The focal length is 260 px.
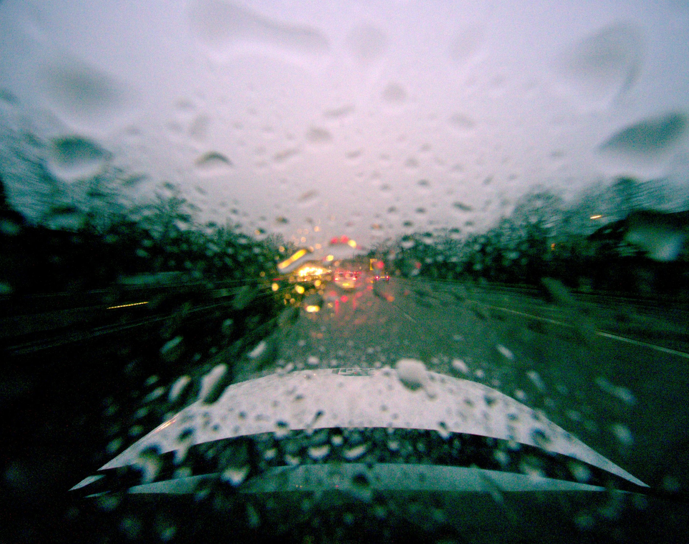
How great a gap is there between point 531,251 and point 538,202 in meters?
6.06

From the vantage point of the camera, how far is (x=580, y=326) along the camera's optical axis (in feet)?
21.8

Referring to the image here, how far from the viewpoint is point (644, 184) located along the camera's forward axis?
18475 mm

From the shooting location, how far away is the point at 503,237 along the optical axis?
32.7m

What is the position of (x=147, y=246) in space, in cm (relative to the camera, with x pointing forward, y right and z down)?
(3080, -2408, -279)

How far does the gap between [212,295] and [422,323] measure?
226 inches

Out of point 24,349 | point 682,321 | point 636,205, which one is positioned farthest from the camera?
point 636,205

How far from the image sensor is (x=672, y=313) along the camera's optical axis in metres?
8.31

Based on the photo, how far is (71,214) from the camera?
2025 centimetres

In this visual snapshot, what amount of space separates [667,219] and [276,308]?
90.1 feet

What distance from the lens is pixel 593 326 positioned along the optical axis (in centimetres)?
668

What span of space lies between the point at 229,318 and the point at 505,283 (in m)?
26.4

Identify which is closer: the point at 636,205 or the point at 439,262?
the point at 636,205

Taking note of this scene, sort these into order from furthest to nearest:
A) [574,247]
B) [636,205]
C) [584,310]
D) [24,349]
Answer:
[574,247] > [636,205] > [584,310] > [24,349]

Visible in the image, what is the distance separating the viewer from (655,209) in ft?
61.5

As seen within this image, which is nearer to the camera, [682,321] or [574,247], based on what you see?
[682,321]

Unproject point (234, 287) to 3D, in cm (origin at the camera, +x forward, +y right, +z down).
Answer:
(798, -355, 53)

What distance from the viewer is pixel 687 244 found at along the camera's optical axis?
54.6 feet

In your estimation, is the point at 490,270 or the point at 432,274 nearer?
the point at 490,270

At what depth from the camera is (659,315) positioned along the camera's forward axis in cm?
811

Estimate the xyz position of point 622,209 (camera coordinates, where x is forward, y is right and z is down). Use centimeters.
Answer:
(1948, 2068, -452)

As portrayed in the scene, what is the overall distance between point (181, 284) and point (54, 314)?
7.56ft

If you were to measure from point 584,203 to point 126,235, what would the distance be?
4163 centimetres
